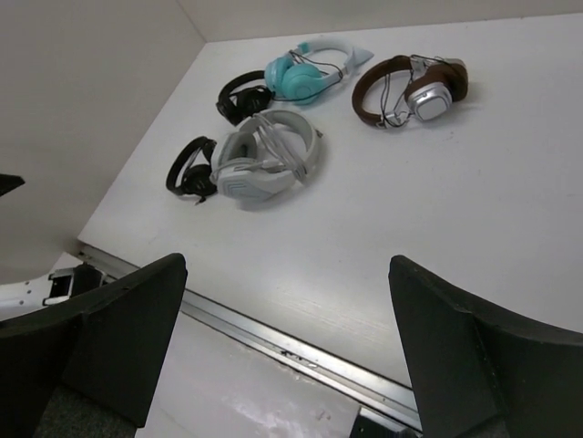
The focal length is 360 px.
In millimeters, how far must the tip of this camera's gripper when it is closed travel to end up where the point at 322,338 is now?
424

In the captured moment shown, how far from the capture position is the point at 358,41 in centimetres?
82.8

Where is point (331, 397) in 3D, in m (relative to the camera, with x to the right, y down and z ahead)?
(0.043, 0.247, 0.485)

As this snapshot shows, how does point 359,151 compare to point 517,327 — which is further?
point 359,151

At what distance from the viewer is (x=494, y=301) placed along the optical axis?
1.543 feet

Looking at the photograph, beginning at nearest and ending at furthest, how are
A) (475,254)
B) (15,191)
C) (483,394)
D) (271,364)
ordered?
1. (483,394)
2. (475,254)
3. (271,364)
4. (15,191)

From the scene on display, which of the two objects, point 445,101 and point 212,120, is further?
point 212,120

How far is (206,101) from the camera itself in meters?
0.956

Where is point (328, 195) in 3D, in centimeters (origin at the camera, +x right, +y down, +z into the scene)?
(5.3, -3.8, 65.6)

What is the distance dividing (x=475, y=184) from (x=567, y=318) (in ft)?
0.722

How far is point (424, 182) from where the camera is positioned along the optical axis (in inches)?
23.26

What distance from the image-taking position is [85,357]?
80 millimetres

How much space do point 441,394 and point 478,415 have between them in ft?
0.065

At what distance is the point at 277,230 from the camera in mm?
664

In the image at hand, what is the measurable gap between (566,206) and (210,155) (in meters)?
0.621

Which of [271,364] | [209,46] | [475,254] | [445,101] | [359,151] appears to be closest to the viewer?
[475,254]

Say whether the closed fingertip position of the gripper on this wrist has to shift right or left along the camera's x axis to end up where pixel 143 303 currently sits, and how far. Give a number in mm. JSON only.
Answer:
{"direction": "left", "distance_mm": 42}

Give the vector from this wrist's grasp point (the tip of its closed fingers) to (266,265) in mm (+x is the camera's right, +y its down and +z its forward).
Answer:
(-53, 69, 488)

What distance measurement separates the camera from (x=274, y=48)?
3.109 feet

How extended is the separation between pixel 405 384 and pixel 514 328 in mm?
449

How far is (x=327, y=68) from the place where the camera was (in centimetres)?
79.1

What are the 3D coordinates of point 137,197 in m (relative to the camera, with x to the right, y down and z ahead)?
(-0.400, -0.046, 0.877)

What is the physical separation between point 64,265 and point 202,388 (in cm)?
52.5

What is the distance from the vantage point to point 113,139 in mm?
933

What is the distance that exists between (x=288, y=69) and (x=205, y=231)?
38.3cm

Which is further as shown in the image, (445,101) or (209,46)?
(209,46)

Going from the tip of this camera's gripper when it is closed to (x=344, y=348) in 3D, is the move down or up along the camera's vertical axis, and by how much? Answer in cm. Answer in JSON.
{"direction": "down", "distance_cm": 17.2}
